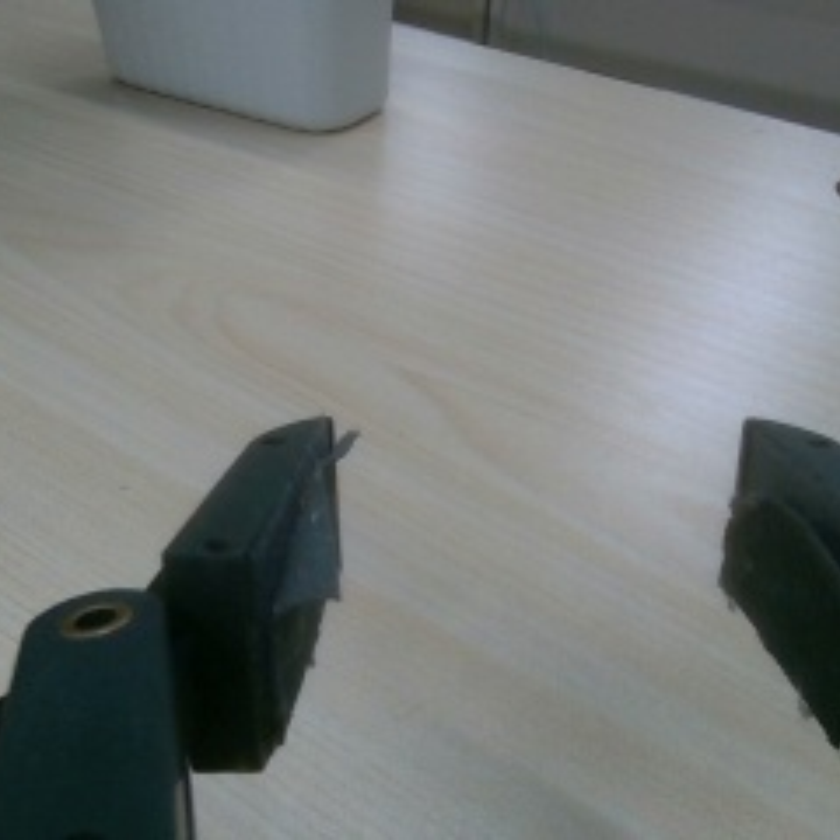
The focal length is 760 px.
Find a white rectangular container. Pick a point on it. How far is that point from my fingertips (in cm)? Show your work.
Where the fingertips would meet: at (527, 464), depth ≈ 11.2 cm
White rectangular container: at (274, 61), depth ≈ 34.2 cm
Forward = object depth - fingertip depth = 34.2 - 11.2 = 23.0 cm
Right of the fingertips ≈ -9.6 cm
Down from the fingertips ≈ -16.8 cm
Distance = √(forward² + right² + down²) = √(23.0² + (-9.6)² + (-16.8)²) = 30.1 cm
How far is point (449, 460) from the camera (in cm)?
19.8
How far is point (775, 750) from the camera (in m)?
0.144
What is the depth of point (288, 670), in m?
0.076
